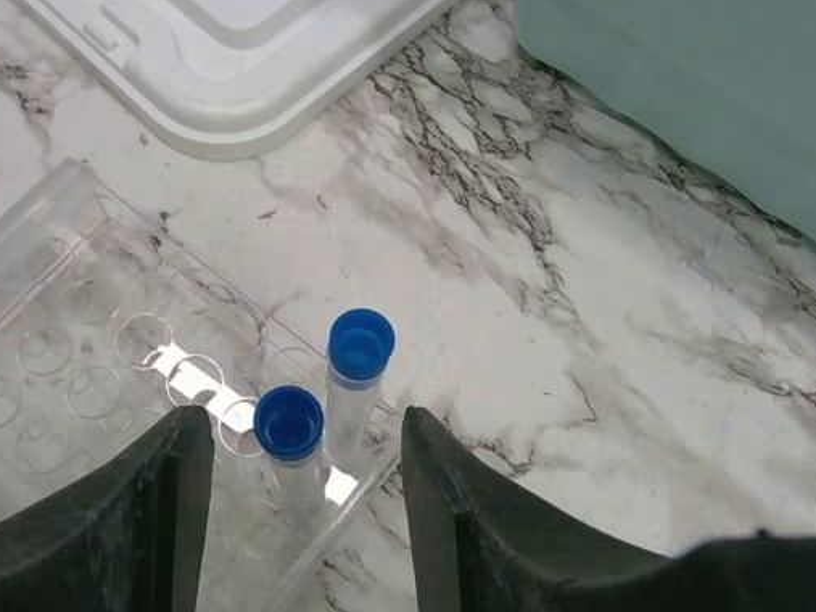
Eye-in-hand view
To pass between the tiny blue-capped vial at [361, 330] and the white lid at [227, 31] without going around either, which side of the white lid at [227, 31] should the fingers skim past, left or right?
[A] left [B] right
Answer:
[B]
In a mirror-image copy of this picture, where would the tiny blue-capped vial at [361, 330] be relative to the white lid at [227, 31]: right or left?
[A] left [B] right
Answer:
[A]
